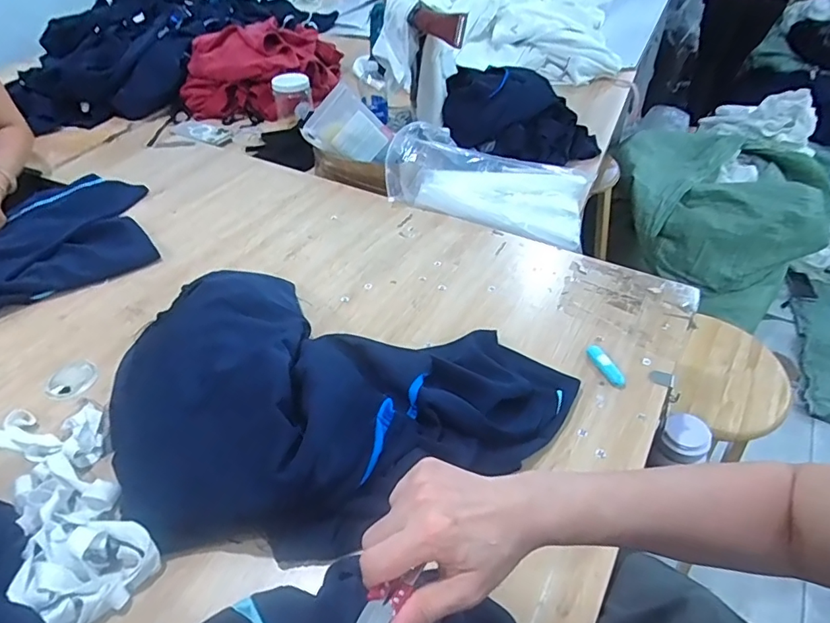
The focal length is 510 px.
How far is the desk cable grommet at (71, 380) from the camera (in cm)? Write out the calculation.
Endpoints: (46, 393), (96, 368)
True span ≈ 7.7 cm
Span in the image = √((96 - 46)² + (393 - 368)²) = 56 px
Depth = focal length · true span / span in the image = 510 · 7.7 / 56 = 70.1 cm
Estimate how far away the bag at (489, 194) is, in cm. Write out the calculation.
Endpoints: (385, 156), (583, 210)
True span ≈ 40.1 cm
Span in the image = √((583 - 385)² + (210 - 156)²) = 205 px
Depth = focal length · true span / span in the image = 510 · 40.1 / 205 = 99.8 cm
